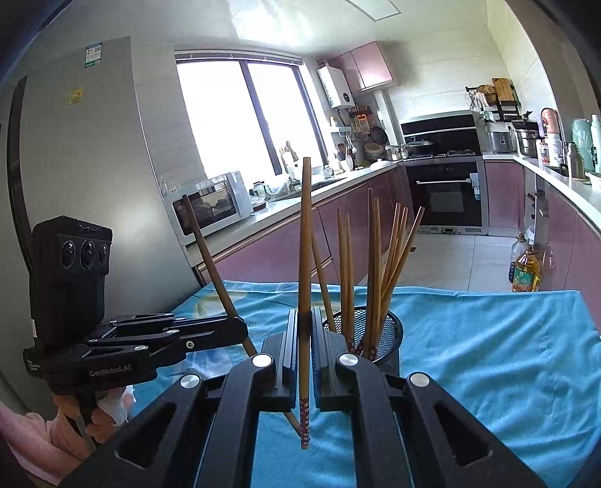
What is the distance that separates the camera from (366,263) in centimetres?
170.6

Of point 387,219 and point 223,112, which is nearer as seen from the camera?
point 223,112

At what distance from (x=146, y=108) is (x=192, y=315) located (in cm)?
134.2

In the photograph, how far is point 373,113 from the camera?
92.66 inches

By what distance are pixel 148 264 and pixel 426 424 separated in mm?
724

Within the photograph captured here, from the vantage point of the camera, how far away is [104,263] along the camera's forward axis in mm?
144

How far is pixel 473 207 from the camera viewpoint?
1719 mm

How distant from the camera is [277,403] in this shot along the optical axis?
0.065 meters

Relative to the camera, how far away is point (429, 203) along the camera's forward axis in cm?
205.0

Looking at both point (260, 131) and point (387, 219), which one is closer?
point (260, 131)

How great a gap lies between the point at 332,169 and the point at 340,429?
7.839 feet

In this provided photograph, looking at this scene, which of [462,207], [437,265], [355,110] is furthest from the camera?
[355,110]

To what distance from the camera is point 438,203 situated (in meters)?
1.981

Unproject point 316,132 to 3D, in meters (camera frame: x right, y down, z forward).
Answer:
(0.171, -1.394, 2.244)

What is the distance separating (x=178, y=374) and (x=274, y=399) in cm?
38.5

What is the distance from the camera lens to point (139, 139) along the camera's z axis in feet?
1.680

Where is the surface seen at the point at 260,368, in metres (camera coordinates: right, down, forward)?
(-0.014, 0.038, 0.073)
